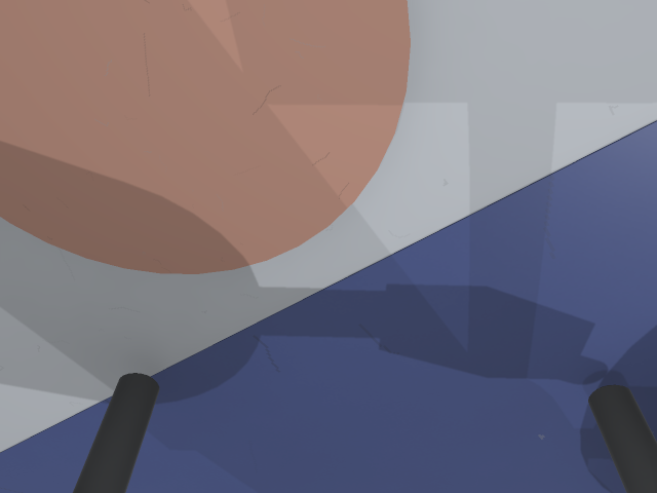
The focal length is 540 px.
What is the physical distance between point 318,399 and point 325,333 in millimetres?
27

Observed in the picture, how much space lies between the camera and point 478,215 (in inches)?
4.24

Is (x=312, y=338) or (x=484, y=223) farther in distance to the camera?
(x=312, y=338)

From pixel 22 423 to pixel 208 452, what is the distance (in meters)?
0.055

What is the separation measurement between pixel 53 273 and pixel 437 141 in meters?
0.088

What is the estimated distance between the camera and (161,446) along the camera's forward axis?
0.164m

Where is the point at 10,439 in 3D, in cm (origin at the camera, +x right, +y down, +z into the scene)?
(-9.7, 5.8, 16.4)

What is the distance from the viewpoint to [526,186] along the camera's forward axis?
0.340 ft

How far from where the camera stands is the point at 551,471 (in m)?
0.168

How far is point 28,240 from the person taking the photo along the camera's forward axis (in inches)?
4.53

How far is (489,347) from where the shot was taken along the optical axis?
132mm

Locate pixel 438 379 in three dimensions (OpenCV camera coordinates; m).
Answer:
(0.029, 0.035, 0.141)

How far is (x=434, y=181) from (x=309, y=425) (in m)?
0.086

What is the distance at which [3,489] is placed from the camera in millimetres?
183

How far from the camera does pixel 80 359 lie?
14.0 cm

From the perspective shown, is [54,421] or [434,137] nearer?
[434,137]

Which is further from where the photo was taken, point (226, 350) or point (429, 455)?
point (429, 455)
